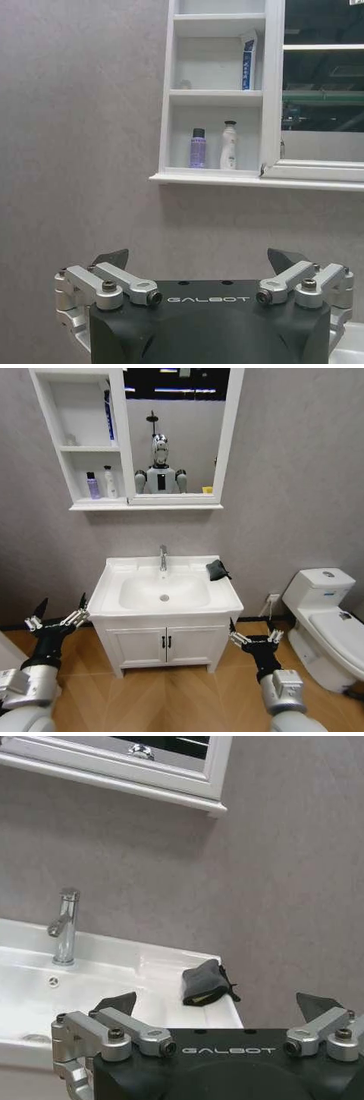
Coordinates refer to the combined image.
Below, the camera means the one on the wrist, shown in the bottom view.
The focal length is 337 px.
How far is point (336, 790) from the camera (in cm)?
86.6
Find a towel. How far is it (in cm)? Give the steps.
Position in the image: (206, 984)
Edge pixels: (182, 986), (228, 980)
Size in pixels = √((228 - 182)² + (986 - 980)²) = 46 px
Real size ≈ 10.9 cm
Distance = focal length · real size / size in pixels = 337 · 10.9 / 46 = 79.9 cm
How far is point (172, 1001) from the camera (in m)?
0.754
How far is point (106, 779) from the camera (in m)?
0.717
